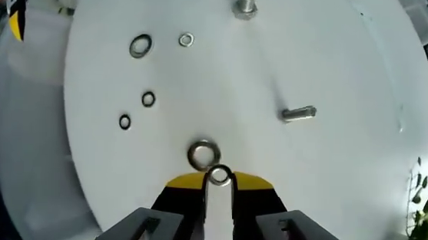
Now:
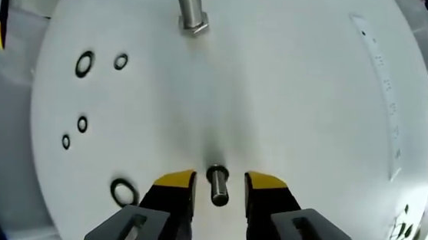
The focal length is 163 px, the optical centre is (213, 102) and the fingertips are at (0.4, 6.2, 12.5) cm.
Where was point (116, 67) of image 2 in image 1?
[181, 44]
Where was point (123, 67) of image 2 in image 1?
[188, 44]
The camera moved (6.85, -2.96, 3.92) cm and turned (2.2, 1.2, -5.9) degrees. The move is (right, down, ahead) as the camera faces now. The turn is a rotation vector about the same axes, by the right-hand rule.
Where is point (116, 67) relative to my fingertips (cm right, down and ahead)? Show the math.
In image 1: (181, 44)
Lens distortion: too large to triangulate
Estimated depth ≈ 15.1 cm
Right of the camera ≈ -10.4 cm
Down from the camera ≈ -3.8 cm
Offset = (right, down, depth) - fingertips = (-10.4, -3.8, 15.1) - (0.4, 6.2, 12.5) = (-10.8, -10.0, 2.6) cm
Would closing now pinch that exact spot? no
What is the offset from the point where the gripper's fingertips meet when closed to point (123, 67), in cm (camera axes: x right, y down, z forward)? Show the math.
In image 1: (188, 44)
Lens distortion: too large to triangulate
Estimated depth ≈ 15.1 cm
Right of the camera ≈ -9.5 cm
Down from the camera ≈ -3.7 cm
Offset = (right, down, depth) - fingertips = (-9.5, -3.7, 15.1) - (0.4, 6.2, 12.5) = (-9.9, -9.9, 2.6) cm
Would closing now pinch that exact spot? no
